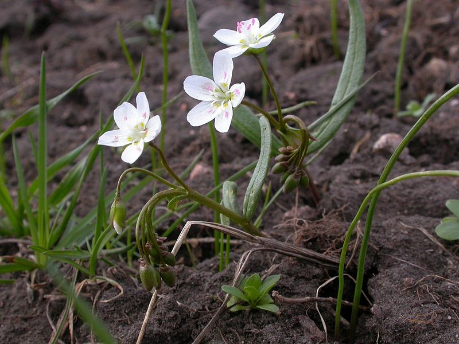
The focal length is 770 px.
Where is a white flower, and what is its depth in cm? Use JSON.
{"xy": [214, 94], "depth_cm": 17.8}
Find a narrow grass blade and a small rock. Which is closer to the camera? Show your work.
Narrow grass blade: pixel (42, 167), depth ≈ 21.6 cm
Small rock: pixel (391, 146), depth ≈ 24.5 cm
Compare the depths: 21.6 < 24.5
Closer: narrow grass blade
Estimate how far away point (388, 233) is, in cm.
20.2
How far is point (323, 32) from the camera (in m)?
0.318
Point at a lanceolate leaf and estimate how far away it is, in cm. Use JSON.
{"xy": [259, 171], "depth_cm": 18.6}
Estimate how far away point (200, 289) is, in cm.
19.8
